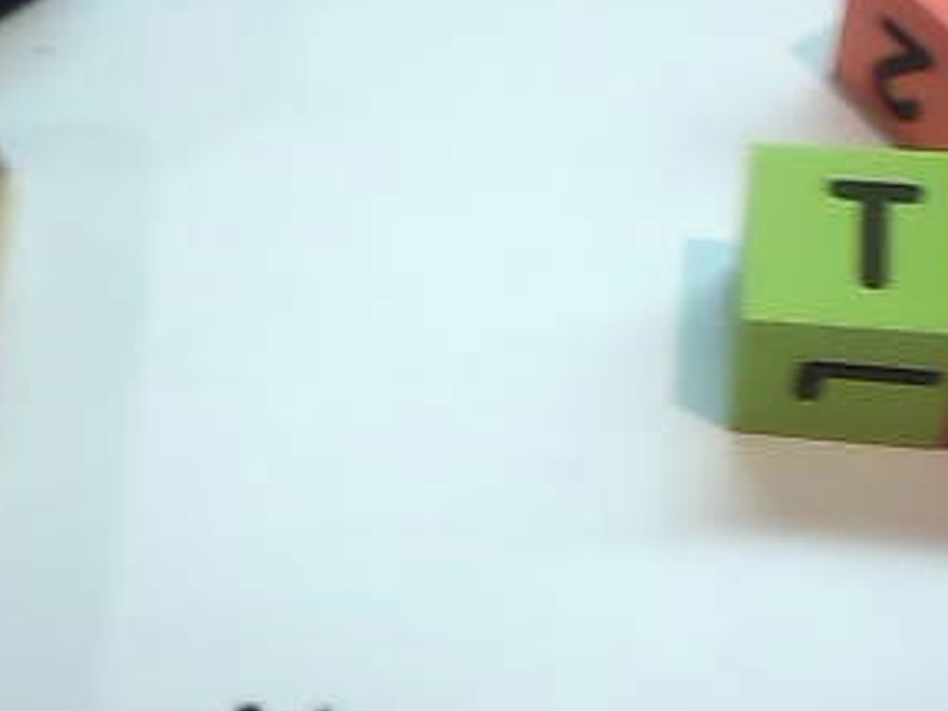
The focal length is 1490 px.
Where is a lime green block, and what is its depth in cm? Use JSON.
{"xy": [854, 307], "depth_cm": 32.3}
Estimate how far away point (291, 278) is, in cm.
40.6
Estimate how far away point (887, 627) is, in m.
0.327
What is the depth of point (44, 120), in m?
0.454
